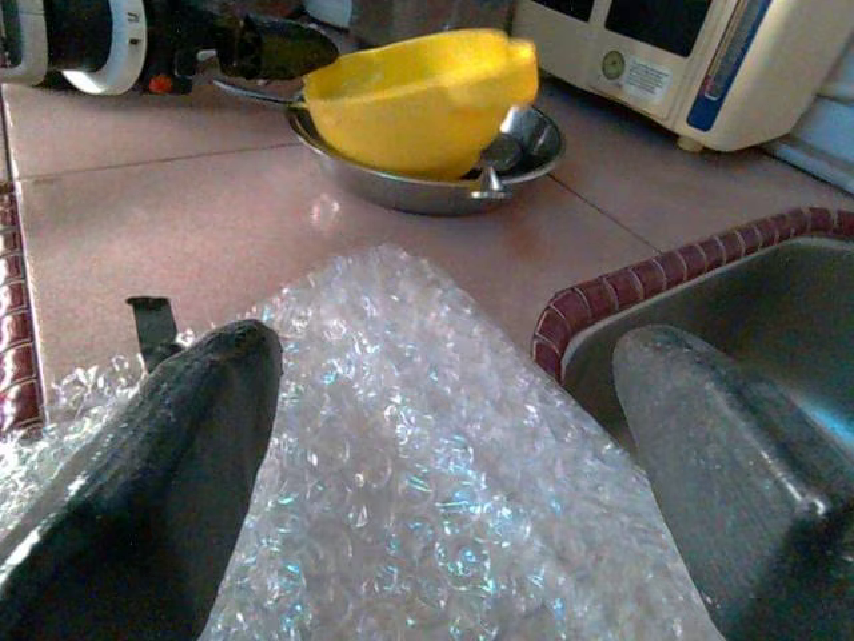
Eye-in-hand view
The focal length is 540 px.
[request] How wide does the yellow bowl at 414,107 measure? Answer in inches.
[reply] Just about 4.5 inches.
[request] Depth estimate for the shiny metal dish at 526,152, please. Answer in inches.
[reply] That's 13.0 inches.
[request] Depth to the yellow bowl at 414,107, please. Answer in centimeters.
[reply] About 24.9 centimeters.
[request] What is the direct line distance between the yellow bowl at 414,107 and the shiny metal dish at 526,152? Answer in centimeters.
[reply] About 10.5 centimeters.
